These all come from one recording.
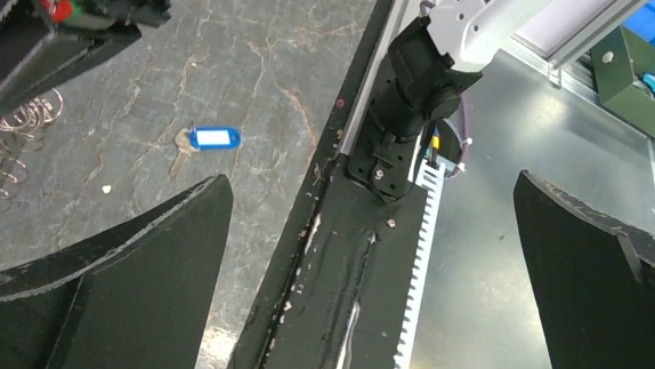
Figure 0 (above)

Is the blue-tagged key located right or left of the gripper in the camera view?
left

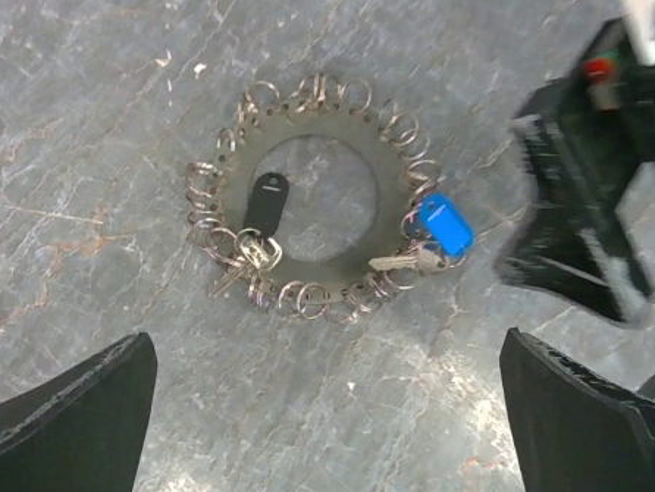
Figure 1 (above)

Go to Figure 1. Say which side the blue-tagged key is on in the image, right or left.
right

